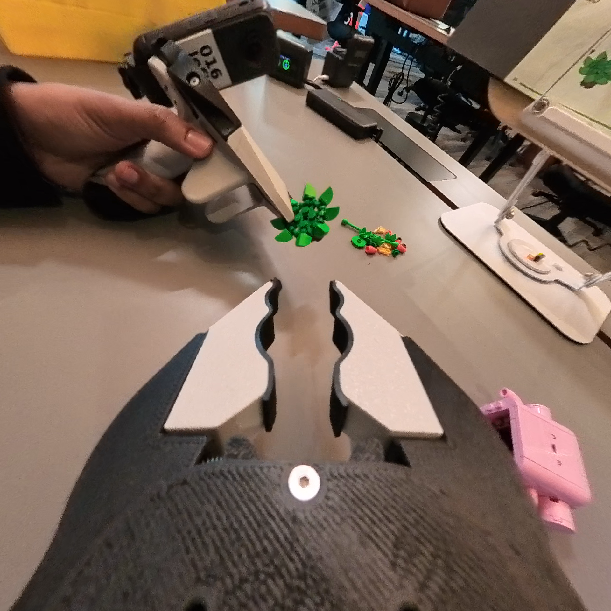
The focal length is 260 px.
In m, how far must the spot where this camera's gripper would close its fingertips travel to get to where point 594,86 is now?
0.307

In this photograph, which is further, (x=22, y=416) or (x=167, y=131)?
(x=167, y=131)

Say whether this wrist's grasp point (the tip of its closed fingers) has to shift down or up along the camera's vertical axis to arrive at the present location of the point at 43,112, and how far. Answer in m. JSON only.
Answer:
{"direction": "up", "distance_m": 0.103}

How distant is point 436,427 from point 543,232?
1.789 feet

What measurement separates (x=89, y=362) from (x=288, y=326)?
123mm

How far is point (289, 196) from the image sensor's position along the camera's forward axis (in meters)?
0.176

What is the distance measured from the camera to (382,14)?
1.616 metres

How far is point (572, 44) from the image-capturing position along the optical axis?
225mm

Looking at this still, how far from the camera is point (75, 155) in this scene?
0.177 metres

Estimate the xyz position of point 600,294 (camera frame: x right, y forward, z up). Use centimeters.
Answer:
(40.8, 35.4, 1.5)

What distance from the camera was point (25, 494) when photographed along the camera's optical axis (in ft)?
0.370

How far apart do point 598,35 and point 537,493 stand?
362 millimetres

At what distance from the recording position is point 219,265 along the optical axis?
21.2 cm

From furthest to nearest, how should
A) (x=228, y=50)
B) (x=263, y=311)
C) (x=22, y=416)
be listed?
(x=228, y=50) → (x=22, y=416) → (x=263, y=311)

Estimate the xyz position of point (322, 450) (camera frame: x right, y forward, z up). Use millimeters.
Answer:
(10, 155, -88)

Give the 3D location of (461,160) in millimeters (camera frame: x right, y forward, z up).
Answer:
(1050, 1722, 976)

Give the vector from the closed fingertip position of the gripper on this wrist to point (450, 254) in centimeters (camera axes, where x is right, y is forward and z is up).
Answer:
(18.1, 16.7, 5.0)

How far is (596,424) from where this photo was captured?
227 millimetres

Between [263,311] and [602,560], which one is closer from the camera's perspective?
[263,311]

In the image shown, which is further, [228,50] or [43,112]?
[228,50]

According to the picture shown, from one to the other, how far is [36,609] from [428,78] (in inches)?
95.61

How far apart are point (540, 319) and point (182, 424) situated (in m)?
0.377

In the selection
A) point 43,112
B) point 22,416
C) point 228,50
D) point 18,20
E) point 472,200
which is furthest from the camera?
point 472,200

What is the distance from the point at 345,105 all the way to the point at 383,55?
211.0 centimetres

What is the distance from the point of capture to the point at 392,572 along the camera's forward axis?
40 millimetres

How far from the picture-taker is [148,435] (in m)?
0.062

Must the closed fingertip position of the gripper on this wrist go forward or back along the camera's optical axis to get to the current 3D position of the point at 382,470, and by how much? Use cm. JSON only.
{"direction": "back", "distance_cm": 10.1}
